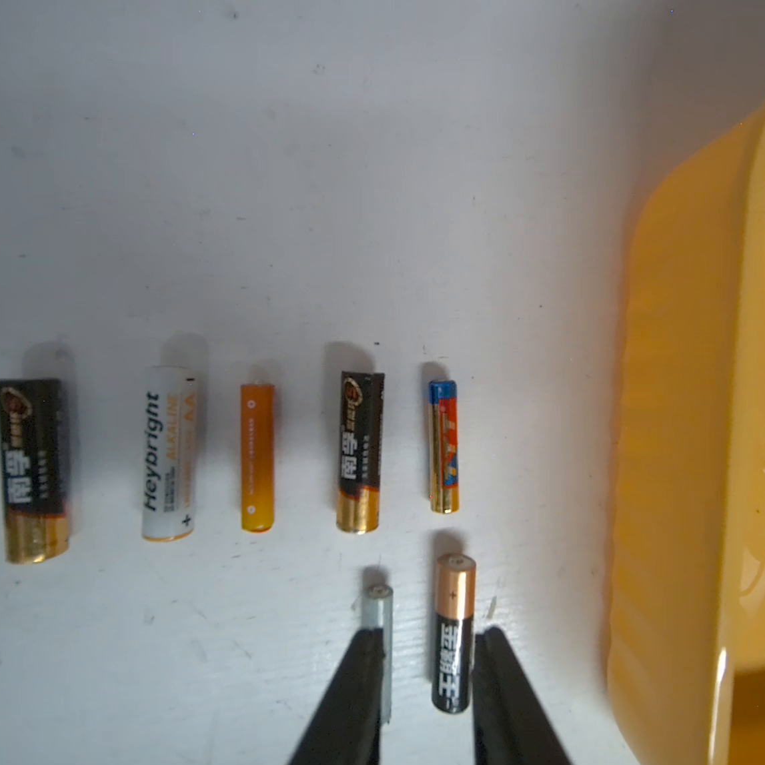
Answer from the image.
Shift the hand to face the black-and-copper battery at (31, 401): how much over and up or down, in inches? Answer: left by 4.4 in and up by 1.2 in
Align with the slim grey battery at (378, 595): left or right? Answer: left
To get my fingers lined up with the dark battery at (453, 579), which way and how far do I move sideways, in inches? Answer: right by 0.3 in
What is the projected distance from the fingertips to the black-and-copper battery at (31, 401) along the approach direction, in inches? Answer: 1.9 in
